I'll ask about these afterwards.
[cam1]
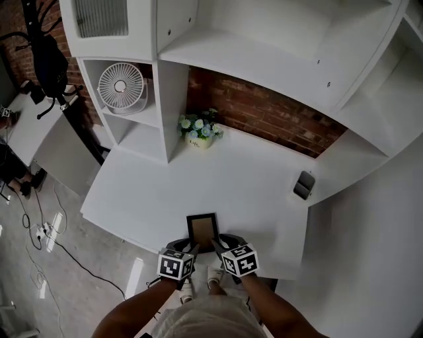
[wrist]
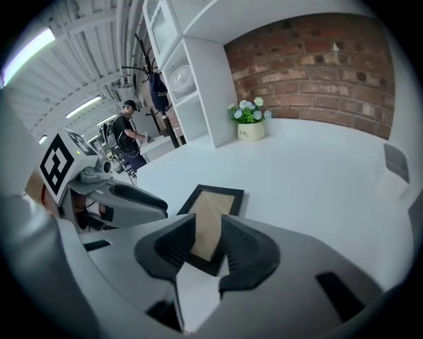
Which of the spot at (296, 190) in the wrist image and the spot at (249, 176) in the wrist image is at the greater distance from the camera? the spot at (249, 176) in the wrist image
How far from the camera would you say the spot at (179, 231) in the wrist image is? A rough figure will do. approx. 72 mm
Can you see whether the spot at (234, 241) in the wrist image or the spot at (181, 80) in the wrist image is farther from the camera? the spot at (181, 80) in the wrist image
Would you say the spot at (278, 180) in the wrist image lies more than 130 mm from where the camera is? yes
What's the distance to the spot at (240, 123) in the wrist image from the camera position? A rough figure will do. approx. 428 mm
